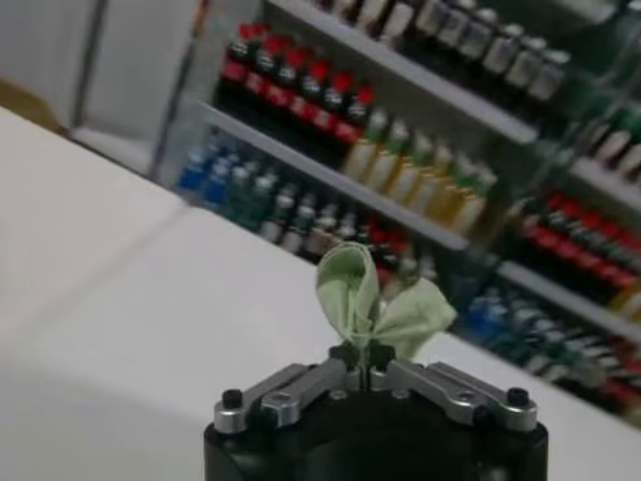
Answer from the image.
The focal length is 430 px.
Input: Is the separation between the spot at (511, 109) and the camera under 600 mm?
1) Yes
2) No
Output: 2
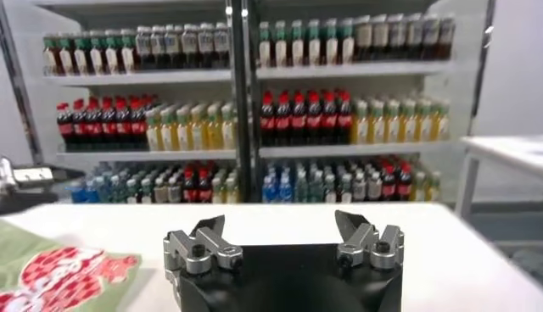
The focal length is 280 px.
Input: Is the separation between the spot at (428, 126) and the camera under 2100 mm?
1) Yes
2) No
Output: 1
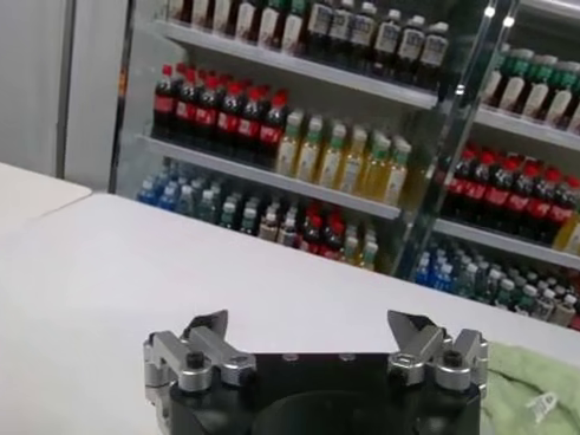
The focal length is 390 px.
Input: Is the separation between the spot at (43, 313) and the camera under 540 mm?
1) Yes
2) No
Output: 1
